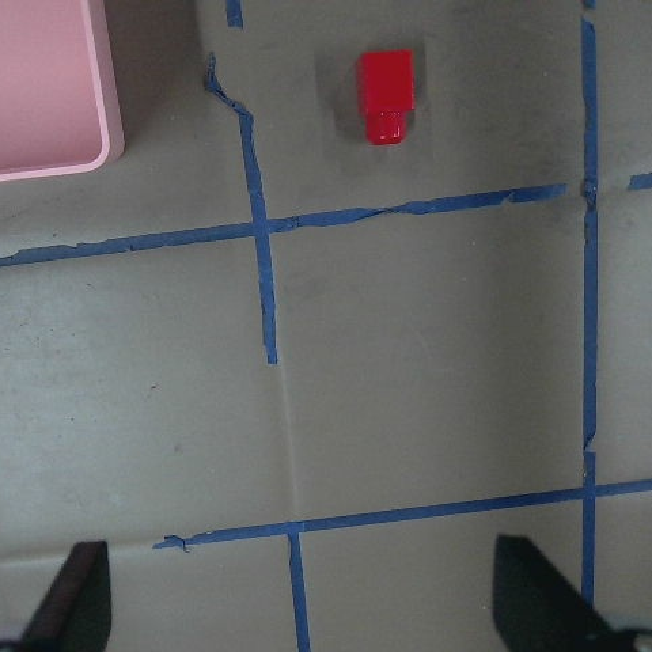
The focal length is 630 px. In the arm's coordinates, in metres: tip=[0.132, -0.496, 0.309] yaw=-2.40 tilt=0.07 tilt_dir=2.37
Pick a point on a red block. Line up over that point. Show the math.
Red block: at (386, 74)
Where the gripper would land: (267, 336)
Offset right in the picture ≈ 0.078 m
Offset up in the picture ≈ 0.178 m
Picture right, in the arm's axes = (cos(yaw), sin(yaw)) = (cos(-2.40), sin(-2.40)) = (-0.737, -0.675)
Picture up, in the arm's axes = (-sin(yaw), cos(yaw)) = (0.675, -0.737)
Move = offset right · picture right + offset up · picture up = 0.078 · (-0.737, -0.675) + 0.178 · (0.675, -0.737) = (0.063, -0.184) m
Goal = tip + move = (0.132, -0.496) + (0.063, -0.184) = (0.195, -0.680) m
Distance to move = √(0.063² + (-0.184)²) = 0.194 m
Lined up to begin with (within 0.02 m)? 0.194 ≥ 0.02, so no
